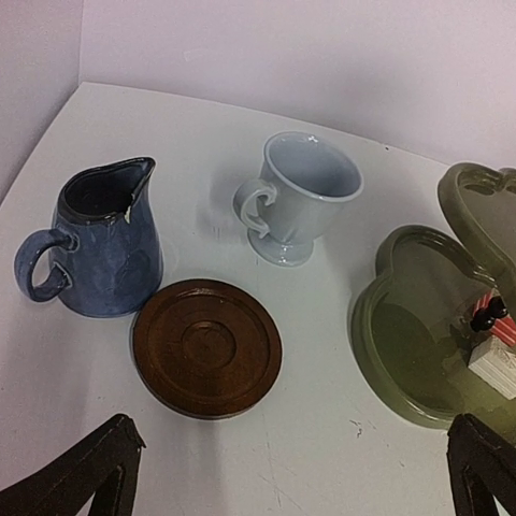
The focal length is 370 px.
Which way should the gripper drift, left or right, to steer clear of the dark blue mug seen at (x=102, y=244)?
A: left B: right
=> B
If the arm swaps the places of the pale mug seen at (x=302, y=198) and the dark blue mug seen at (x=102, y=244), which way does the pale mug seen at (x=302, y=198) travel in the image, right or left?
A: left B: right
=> A
